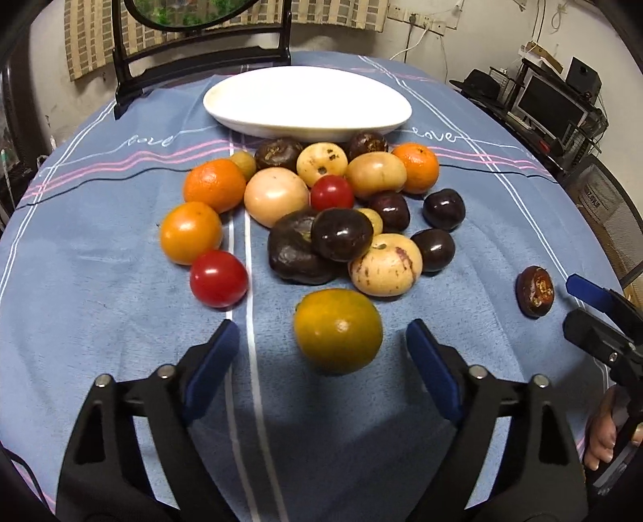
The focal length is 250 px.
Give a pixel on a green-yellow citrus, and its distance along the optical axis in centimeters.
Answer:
[338,331], 9.6 centimeters

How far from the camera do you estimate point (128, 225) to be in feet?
0.497

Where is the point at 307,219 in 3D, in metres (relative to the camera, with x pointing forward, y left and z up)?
(0.143, 0.008, 0.021)

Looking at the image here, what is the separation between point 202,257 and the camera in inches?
4.63

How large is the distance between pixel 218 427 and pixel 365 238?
11.7 centimetres

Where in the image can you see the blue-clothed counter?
(101, 281)

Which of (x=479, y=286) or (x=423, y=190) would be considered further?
(x=423, y=190)

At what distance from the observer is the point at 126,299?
120 millimetres

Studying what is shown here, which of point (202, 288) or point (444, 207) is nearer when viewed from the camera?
point (202, 288)

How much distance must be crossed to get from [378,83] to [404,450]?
1.379 ft

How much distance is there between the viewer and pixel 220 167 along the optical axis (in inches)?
5.80

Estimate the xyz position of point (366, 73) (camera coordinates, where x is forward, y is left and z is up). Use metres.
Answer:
(0.405, -0.093, 0.375)

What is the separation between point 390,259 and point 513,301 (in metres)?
0.119

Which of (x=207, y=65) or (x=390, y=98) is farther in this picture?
(x=207, y=65)

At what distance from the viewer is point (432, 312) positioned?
0.450ft

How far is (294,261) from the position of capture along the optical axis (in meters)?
0.128

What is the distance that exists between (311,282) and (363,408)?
74 millimetres

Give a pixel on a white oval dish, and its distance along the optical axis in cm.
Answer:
(308,100), 29.0 cm

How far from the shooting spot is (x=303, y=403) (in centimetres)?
10.2

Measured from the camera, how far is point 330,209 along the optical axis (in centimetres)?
12.5
